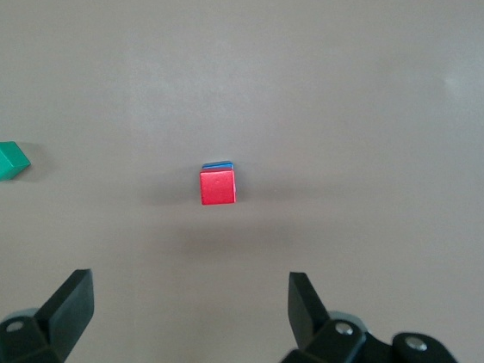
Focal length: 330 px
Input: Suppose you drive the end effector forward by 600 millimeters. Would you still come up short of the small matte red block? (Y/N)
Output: N
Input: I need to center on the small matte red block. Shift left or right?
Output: right
